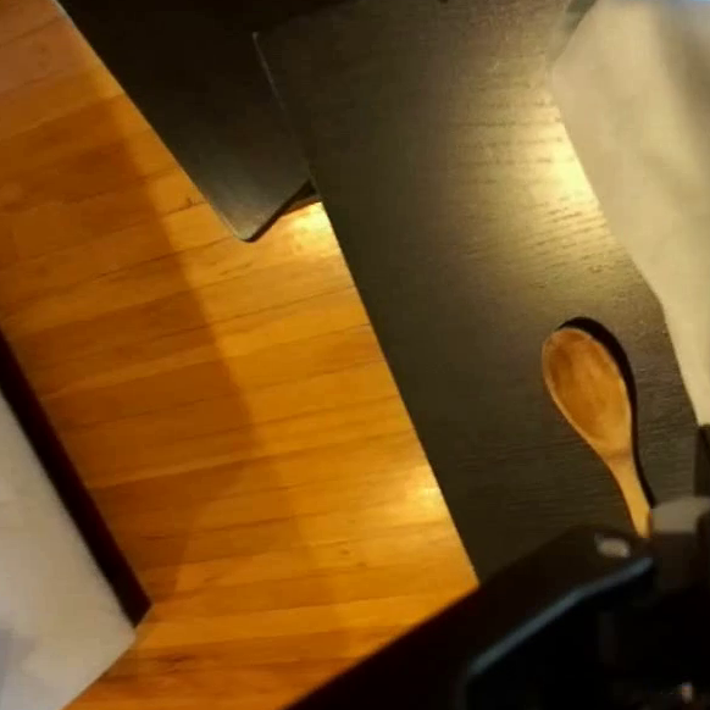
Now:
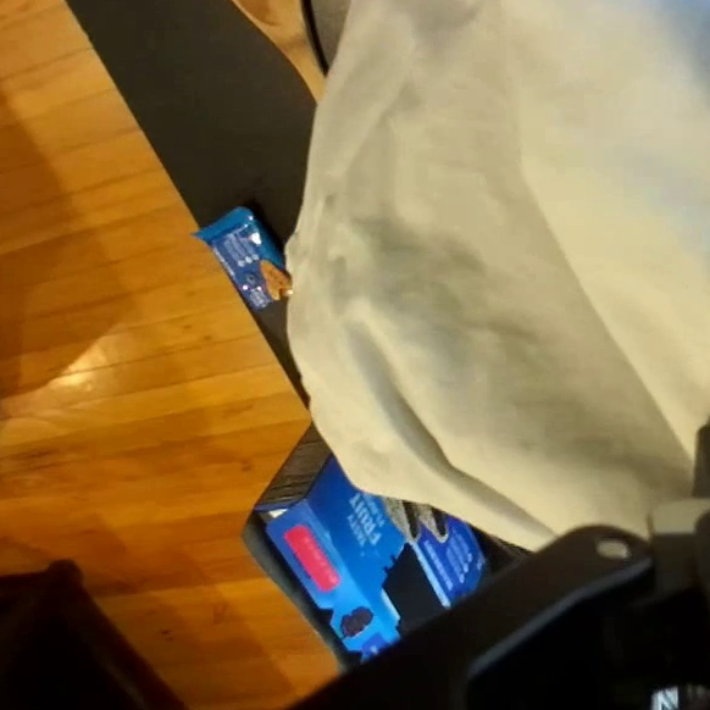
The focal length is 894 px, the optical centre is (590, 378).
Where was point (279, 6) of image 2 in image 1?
[609, 424]
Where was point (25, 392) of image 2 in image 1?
[178, 598]
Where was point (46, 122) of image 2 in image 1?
[247, 361]
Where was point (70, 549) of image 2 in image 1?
out of view
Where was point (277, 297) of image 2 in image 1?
hidden
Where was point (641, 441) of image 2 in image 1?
out of view
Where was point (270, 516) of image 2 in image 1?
out of view
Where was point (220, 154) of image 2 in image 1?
[515, 531]
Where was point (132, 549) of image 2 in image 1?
out of view
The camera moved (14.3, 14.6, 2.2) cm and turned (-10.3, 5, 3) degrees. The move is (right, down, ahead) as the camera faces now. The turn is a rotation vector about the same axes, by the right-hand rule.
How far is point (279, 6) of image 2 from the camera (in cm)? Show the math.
In image 1: (609, 424)
Lens distortion: small
Corrected for the turn = (609, 424) rotated by (10.3, -5, -3) degrees = (529, 264)
Shift in y = 264 - 6 = 258 px
Pixels from centre = 264 - 378 = -114 px
Depth = (focal length × move down - pixels from centre × move ahead) / shift = (894 × 14.6 - (-114) × 2.2) / 258 = (13052.4 - (-250.8)) / 258 = 13303.2 / 258 = 51.6 cm
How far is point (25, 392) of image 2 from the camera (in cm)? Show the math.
In image 1: (178, 598)
Lens distortion: small
Corrected for the turn = (178, 598) rotated by (10.3, -5, -3) degrees = (102, 462)
Shift in x = 102 - 25 = 77 px
Pixels from centre = 102 - 590 = -488 px
Depth = (focal length × move right - pixels from centre × move ahead) / shift = (894 × 14.3 - (-488) × 2.2) / 77 = (12784.2 - (-1073.6)) / 77 = 13857.8 / 77 = 180.0 cm
